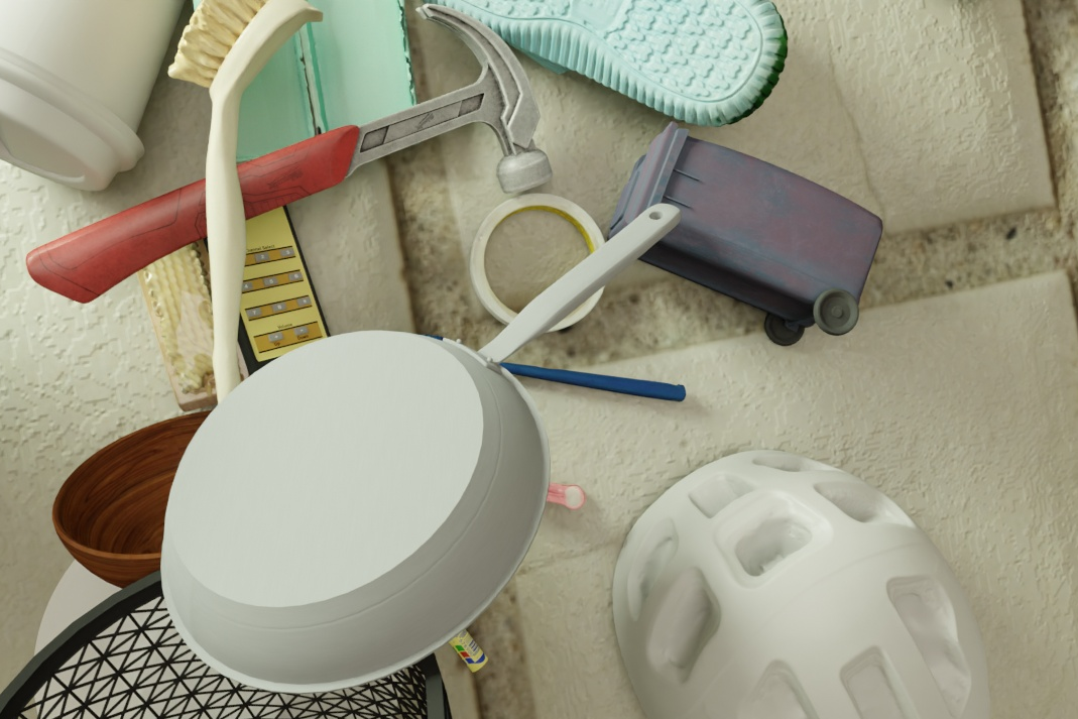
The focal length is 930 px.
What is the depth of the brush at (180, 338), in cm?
58.3
